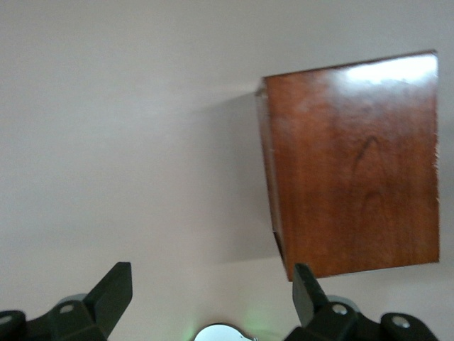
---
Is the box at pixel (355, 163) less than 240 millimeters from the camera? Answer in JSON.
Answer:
{"value": false}
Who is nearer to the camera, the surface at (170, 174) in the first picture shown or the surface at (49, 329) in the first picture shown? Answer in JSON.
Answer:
{"value": "surface at (49, 329) in the first picture shown"}
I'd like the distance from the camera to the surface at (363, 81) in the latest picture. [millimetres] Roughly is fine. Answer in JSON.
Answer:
{"value_mm": 412}
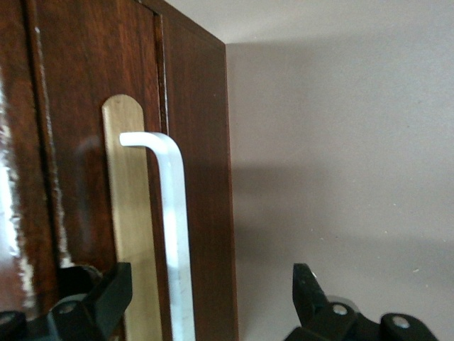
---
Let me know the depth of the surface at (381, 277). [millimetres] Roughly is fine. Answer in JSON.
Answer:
{"value_mm": 249}
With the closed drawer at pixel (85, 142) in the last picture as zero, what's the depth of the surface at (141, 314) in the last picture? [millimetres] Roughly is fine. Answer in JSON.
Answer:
{"value_mm": 28}
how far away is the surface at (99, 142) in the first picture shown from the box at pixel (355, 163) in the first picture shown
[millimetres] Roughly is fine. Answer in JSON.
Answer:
{"value_mm": 562}
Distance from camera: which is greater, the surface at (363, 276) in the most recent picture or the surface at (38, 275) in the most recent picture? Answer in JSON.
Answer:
{"value": "surface at (363, 276) in the most recent picture"}
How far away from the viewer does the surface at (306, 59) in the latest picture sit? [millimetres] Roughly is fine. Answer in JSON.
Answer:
{"value_mm": 251}
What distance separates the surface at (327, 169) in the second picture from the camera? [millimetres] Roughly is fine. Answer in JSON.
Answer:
{"value_mm": 256}
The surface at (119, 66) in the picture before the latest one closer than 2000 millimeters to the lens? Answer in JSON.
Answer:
{"value": true}
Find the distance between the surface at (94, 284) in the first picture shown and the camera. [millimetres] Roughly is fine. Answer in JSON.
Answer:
{"value_mm": 731}
